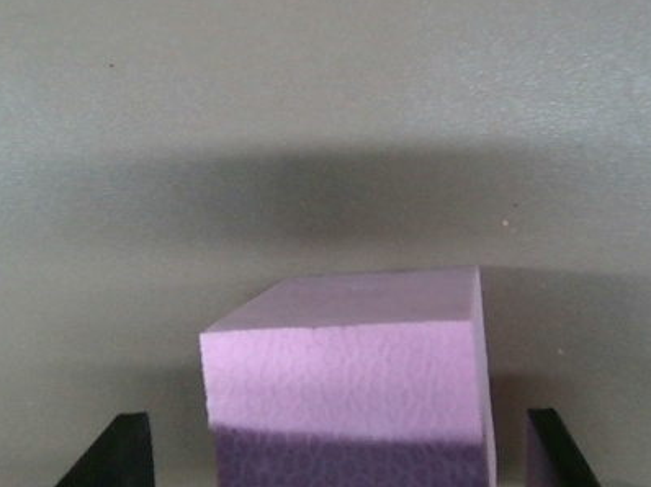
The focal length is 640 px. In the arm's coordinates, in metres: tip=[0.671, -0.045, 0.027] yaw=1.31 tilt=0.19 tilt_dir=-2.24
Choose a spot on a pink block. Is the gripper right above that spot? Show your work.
Pink block: at (347, 381)
Going straight down, the gripper lands at: (339, 419)
Gap right in the picture ≈ 0.008 m
Gap up in the picture ≈ 0.019 m
Picture right, in the arm's axes = (cos(yaw), sin(yaw)) = (cos(1.31), sin(1.31)) = (0.258, 0.966)
Picture up, in the arm's axes = (-sin(yaw), cos(yaw)) = (-0.966, 0.258)
Move = gap right × picture right + gap up × picture up = 0.008 × (0.258, 0.966) + 0.019 × (-0.966, 0.258) = (-0.016, 0.013) m
New position = tip + move = (0.671, -0.045) + (-0.016, 0.013) = (0.655, -0.032) m
Distance to move = √((-0.016)² + 0.013²) = 0.021 m
Lined up (within 0.02 m)? 0.021 ≥ 0.02, so no
